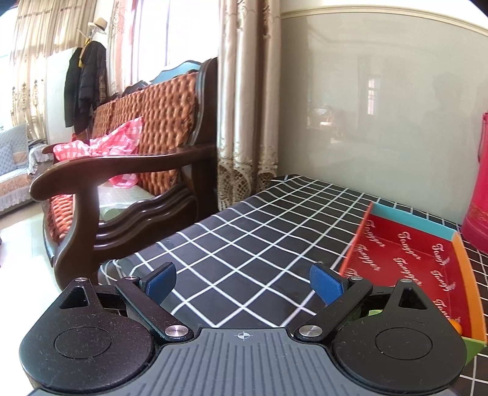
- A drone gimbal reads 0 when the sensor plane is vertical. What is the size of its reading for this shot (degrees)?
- 22°
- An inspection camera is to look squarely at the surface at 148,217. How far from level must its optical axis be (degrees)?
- 59°
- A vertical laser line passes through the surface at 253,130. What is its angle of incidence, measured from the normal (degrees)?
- 88°
